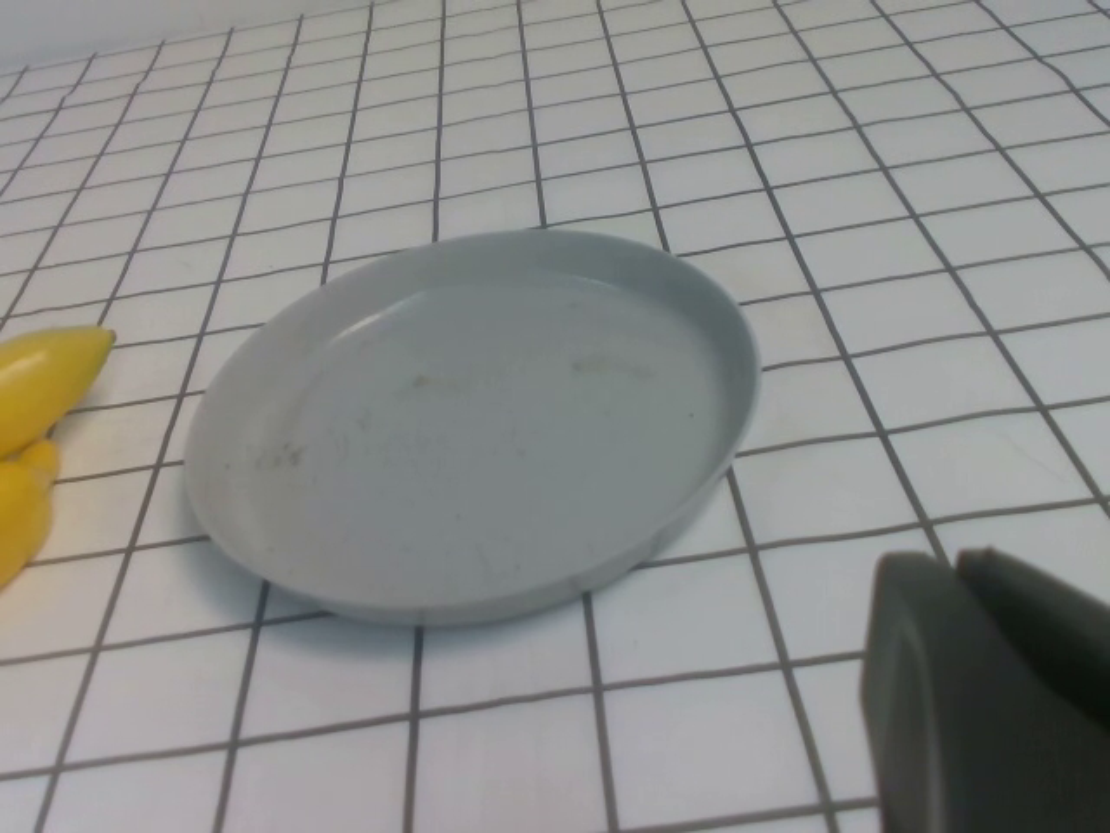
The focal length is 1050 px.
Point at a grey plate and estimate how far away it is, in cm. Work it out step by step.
Location: (477, 419)
Edges: (189, 502), (759, 359)
Span in the image = sqrt((759 - 189)**2 + (502 - 359)**2) = 588 px
Actual span ~ 18.7 cm
Depth = focal length * actual span / span in the image = 1050 * 18.7 / 588 = 33.4 cm
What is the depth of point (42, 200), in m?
0.557
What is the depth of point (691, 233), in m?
0.437
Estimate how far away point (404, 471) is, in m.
0.348
